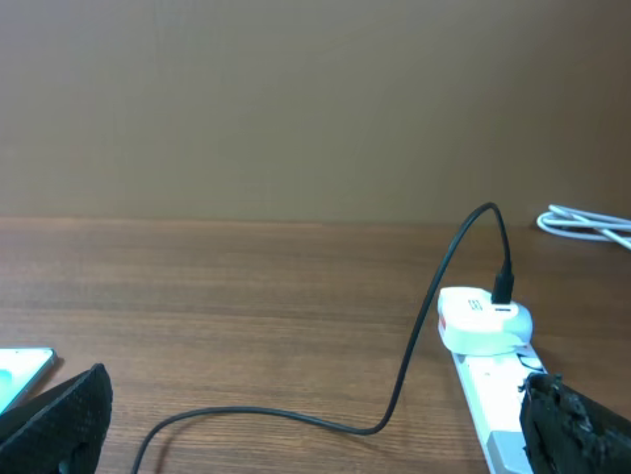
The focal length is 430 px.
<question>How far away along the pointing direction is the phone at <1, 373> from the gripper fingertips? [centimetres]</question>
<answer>19.1</answer>
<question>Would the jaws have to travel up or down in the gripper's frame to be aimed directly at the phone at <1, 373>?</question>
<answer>down</answer>
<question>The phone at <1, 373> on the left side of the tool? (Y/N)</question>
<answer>Y</answer>
